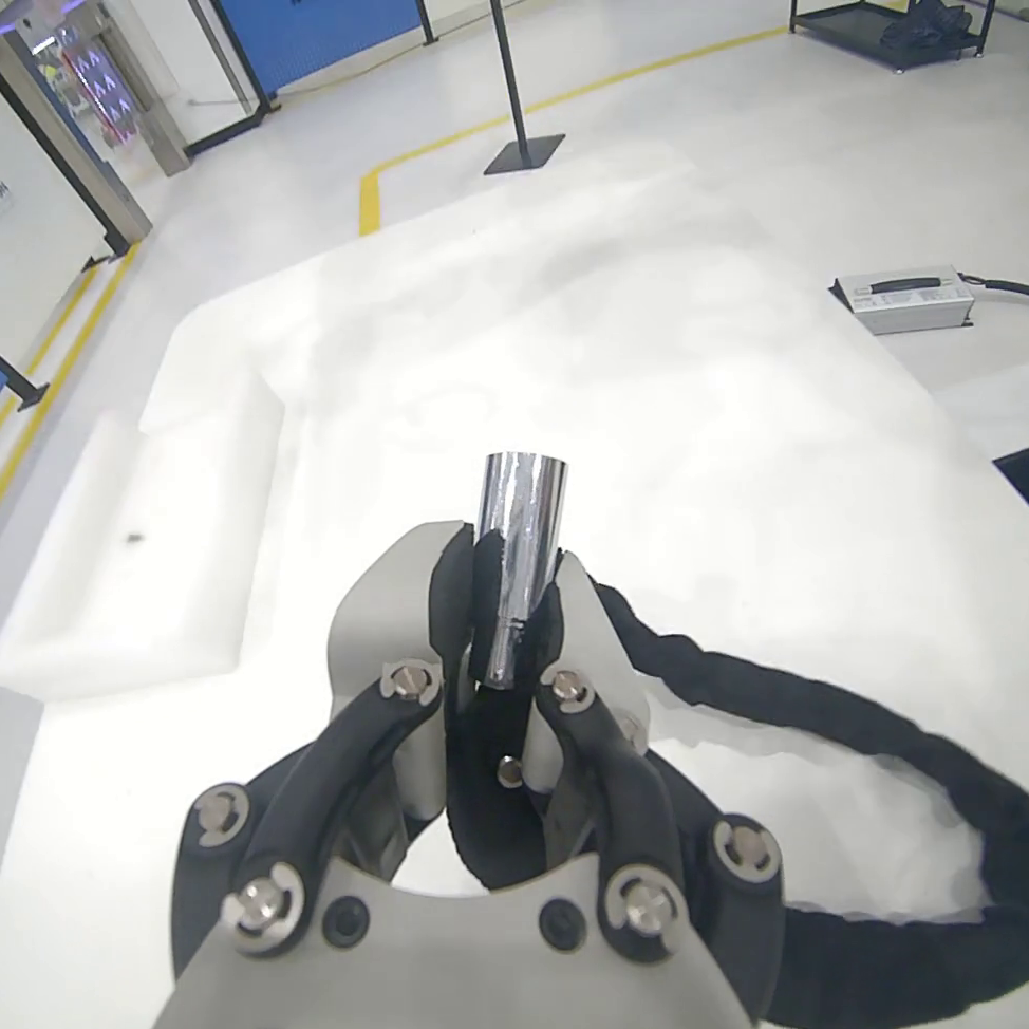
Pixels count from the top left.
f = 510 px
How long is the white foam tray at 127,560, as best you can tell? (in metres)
0.264m.
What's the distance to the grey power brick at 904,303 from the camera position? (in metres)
1.013m.
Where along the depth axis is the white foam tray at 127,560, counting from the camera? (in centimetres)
37.7cm.
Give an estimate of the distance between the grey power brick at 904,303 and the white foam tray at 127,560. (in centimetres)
147.4cm.
